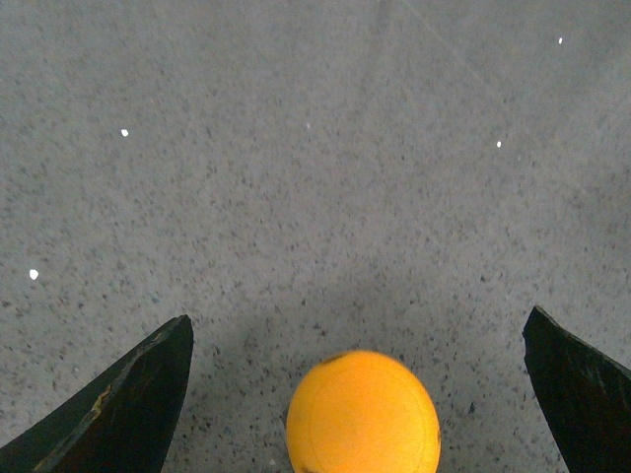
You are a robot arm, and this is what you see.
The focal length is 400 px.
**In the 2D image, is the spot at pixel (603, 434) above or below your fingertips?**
below

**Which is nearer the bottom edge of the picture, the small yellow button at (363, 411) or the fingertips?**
the small yellow button at (363, 411)

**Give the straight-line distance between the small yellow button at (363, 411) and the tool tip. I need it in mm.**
21 millimetres

